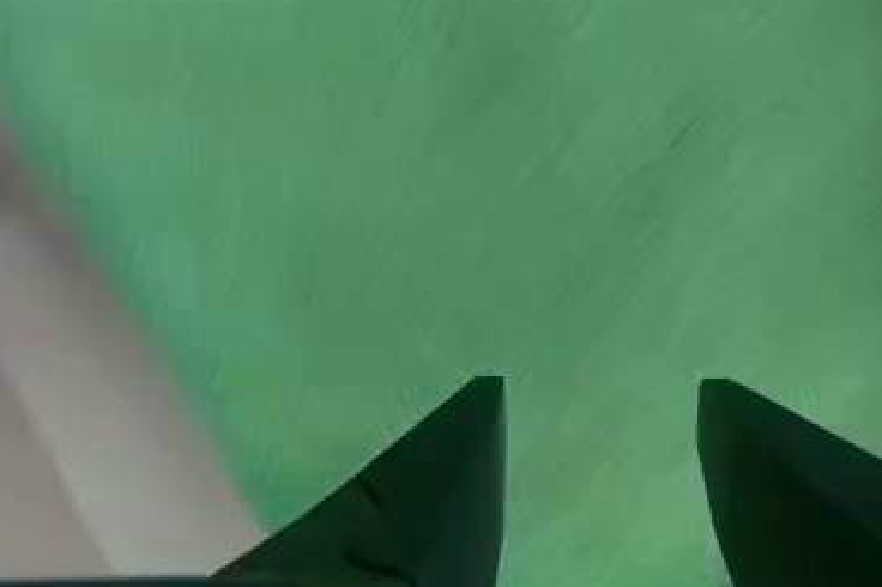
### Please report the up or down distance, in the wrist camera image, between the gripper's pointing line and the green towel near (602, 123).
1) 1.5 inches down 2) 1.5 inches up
2)

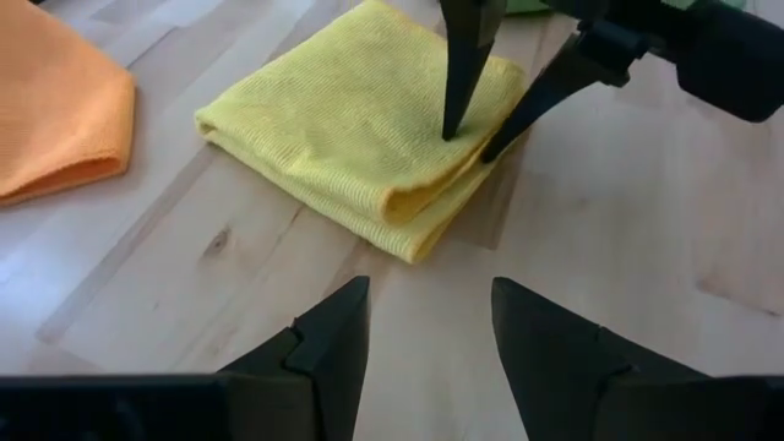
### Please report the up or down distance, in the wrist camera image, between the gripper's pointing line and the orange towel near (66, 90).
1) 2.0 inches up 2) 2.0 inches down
1)

